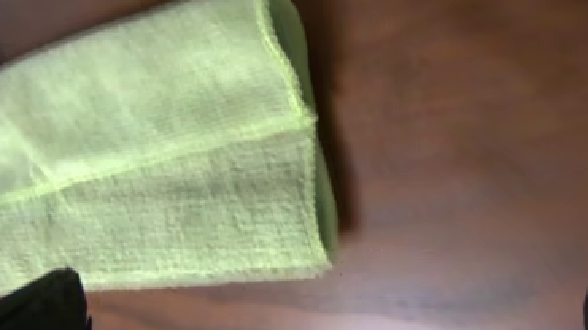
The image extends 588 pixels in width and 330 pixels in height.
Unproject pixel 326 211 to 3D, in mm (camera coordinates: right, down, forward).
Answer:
(12, 17, 189)

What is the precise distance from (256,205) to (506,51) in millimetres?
105

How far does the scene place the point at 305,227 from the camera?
0.19 meters

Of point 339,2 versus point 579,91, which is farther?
point 339,2

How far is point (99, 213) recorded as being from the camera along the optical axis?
24.1 centimetres

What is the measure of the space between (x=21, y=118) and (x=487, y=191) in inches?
8.17

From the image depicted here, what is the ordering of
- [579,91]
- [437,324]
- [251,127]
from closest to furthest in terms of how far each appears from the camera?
1. [579,91]
2. [437,324]
3. [251,127]

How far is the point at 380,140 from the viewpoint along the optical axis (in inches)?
7.10

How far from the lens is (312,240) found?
0.19 metres

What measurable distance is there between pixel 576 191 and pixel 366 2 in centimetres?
9.3

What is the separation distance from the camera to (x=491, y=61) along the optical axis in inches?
6.24

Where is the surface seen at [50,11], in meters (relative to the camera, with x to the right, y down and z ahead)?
(-0.125, -0.079, 0.267)

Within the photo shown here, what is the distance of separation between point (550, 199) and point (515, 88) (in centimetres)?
3.6

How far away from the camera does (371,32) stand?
178 mm

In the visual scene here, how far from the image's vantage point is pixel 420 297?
178 millimetres

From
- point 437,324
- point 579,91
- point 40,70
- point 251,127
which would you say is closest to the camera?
point 579,91

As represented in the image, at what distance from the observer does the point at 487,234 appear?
0.540 ft

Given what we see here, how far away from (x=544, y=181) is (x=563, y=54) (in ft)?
0.13

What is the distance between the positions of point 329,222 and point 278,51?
6.4cm

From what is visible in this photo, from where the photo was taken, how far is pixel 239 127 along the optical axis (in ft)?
0.65

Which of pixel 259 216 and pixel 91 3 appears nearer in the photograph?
pixel 259 216

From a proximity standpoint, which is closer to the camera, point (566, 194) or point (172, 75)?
point (566, 194)

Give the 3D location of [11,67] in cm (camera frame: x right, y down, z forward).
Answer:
(-13.0, -4.6, 24.3)
